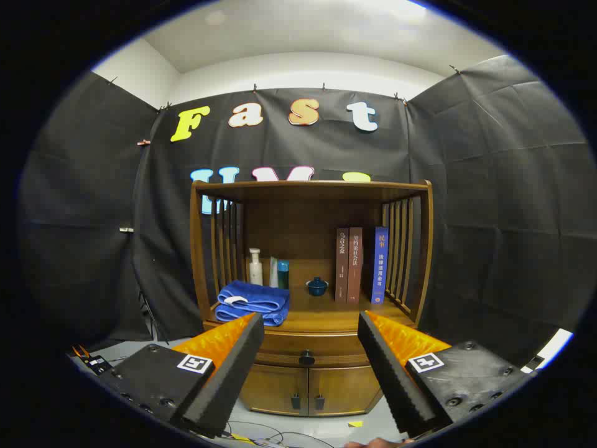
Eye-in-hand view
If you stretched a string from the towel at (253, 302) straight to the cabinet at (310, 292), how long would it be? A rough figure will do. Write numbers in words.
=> Two hundred forty-seven millimetres
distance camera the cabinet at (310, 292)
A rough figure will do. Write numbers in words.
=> Six hundred sixty-three millimetres
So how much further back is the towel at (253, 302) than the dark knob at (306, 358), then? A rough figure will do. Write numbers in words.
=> One hundred one millimetres
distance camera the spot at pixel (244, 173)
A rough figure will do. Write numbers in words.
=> One thousand one hundred thirty-six millimetres
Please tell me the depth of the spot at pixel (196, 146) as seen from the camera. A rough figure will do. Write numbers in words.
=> One thousand one hundred twenty-nine millimetres
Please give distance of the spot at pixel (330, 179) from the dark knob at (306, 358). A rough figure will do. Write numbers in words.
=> One thousand twelve millimetres
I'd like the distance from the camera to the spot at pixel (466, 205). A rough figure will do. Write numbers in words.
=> Seven hundred thirty-eight millimetres
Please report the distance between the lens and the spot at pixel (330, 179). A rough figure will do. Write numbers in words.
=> One thousand one hundred thirty-four millimetres
